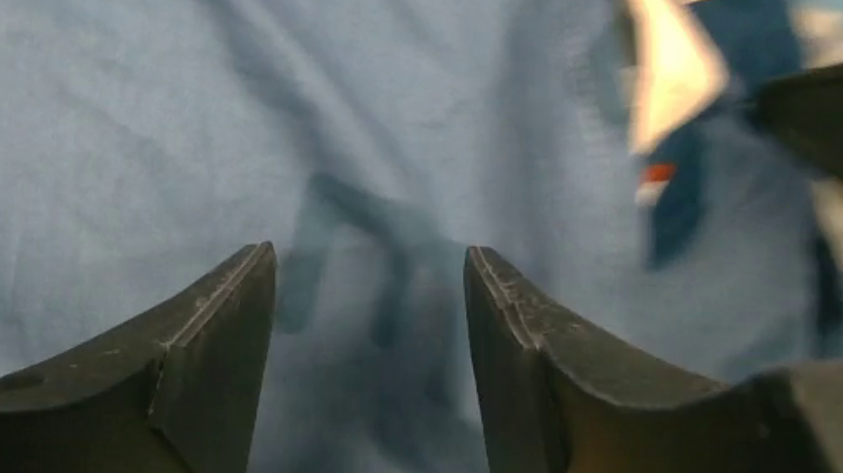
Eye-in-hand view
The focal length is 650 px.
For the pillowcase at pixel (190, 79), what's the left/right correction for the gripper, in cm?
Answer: left by 4
